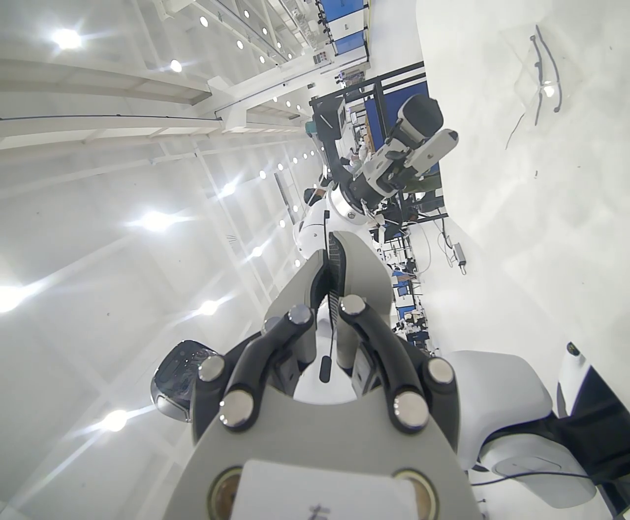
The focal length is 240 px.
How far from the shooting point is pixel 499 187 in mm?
404

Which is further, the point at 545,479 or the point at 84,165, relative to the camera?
the point at 84,165

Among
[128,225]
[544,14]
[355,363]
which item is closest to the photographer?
[355,363]

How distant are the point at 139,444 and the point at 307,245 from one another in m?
4.67

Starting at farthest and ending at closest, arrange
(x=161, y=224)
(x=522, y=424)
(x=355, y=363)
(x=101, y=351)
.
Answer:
(x=161, y=224)
(x=101, y=351)
(x=522, y=424)
(x=355, y=363)

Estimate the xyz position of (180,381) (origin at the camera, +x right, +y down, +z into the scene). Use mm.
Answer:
(-346, 322, 539)

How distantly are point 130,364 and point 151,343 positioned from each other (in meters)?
0.35

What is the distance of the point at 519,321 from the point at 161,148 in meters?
5.19

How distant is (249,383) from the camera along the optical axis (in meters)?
0.07

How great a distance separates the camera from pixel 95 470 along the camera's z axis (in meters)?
2.56

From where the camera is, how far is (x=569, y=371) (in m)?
0.70

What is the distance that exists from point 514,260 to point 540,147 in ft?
0.67

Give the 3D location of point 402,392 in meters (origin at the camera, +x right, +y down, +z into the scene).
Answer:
(0.021, 0.039, 0.062)

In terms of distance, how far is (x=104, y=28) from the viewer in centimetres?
275.3

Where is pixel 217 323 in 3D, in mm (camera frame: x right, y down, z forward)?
(-1939, 1388, 4212)

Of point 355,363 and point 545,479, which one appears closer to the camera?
point 355,363

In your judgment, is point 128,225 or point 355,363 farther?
point 128,225

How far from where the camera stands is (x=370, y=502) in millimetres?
43

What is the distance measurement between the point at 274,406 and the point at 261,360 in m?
0.01

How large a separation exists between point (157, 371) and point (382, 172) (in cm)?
64.0

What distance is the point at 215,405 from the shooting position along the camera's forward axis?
0.07 meters

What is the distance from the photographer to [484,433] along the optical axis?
42.3cm

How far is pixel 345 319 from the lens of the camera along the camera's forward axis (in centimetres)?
8.4
